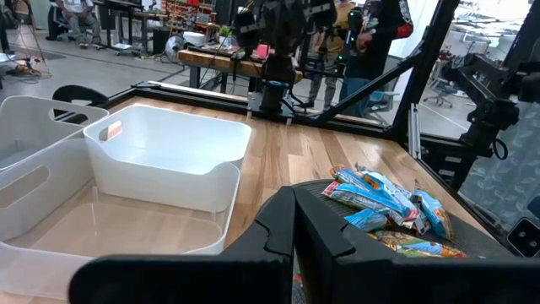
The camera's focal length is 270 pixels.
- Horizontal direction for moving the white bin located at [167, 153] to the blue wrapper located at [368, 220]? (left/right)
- right
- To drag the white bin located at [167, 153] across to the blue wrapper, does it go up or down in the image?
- down
